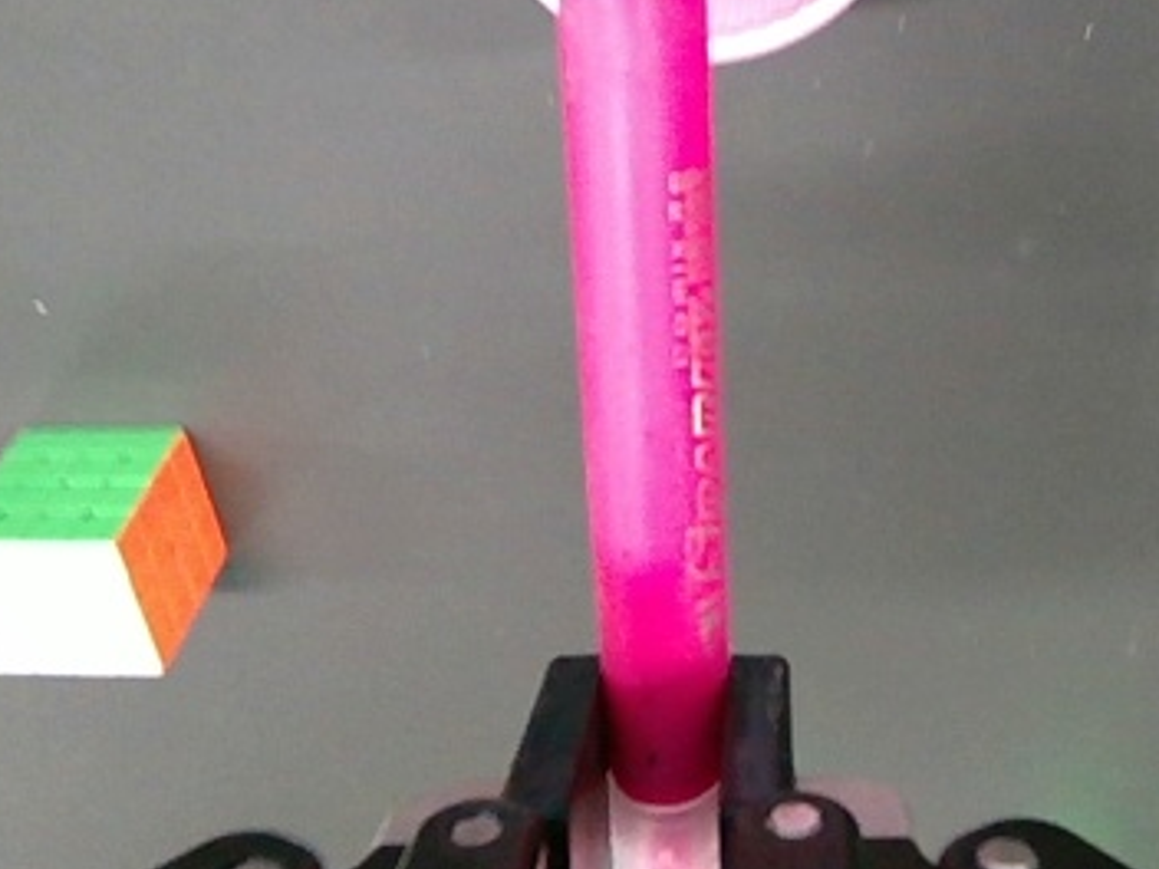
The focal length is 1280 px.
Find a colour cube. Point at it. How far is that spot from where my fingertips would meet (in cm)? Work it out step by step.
Where the fingertips would meet: at (671, 786), depth ≈ 16.4 cm
Colour cube: at (83, 548), depth ≈ 40.0 cm
Forward = object depth - fingertip depth = 40.0 - 16.4 = 23.6 cm
Right of the fingertips ≈ -20.0 cm
Down from the fingertips ≈ 1.5 cm
Total distance = √(forward² + right² + down²) = √(23.6² + (-20.0)² + 1.5²) = 31.0 cm
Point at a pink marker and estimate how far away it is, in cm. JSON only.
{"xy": [650, 353], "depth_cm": 13.4}
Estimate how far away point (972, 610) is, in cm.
48.3
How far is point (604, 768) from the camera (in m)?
0.155
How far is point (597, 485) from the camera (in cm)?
14.3
